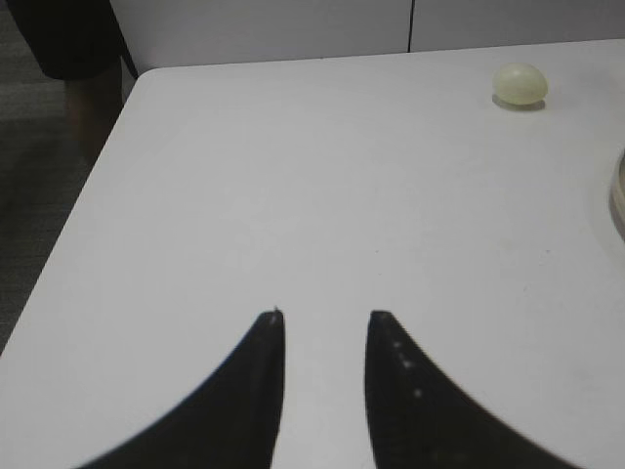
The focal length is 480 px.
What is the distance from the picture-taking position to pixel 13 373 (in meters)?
0.37

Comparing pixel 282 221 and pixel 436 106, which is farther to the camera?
pixel 436 106

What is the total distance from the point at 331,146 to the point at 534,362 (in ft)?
0.94

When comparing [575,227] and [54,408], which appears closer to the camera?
[54,408]

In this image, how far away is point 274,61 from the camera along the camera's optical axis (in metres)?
0.67

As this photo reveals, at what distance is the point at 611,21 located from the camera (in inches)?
24.32

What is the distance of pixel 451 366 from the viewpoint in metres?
0.34

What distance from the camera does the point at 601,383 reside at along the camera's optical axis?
32.3 cm

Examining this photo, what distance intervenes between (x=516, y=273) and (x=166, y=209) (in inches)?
12.73

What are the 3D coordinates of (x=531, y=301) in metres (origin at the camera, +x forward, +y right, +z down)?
(0.369, 0.167, 0.063)

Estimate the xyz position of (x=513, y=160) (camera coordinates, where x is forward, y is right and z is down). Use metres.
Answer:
(0.480, 0.199, -0.057)

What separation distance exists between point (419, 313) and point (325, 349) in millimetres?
77

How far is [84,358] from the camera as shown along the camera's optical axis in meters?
0.37

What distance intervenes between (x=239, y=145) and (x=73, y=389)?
0.956ft

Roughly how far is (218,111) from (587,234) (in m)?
0.42

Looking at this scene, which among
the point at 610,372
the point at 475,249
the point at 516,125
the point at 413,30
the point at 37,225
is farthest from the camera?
the point at 37,225

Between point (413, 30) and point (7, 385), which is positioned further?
point (413, 30)

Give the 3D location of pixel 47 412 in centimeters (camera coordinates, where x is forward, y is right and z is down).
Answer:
(34.5, -18.9, 13.8)

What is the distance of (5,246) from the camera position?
1491 mm

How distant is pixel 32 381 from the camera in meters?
0.36

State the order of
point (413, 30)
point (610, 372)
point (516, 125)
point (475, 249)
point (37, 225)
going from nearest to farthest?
point (610, 372)
point (475, 249)
point (516, 125)
point (413, 30)
point (37, 225)

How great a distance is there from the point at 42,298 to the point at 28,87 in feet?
6.99

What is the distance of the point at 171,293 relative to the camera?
0.40 m
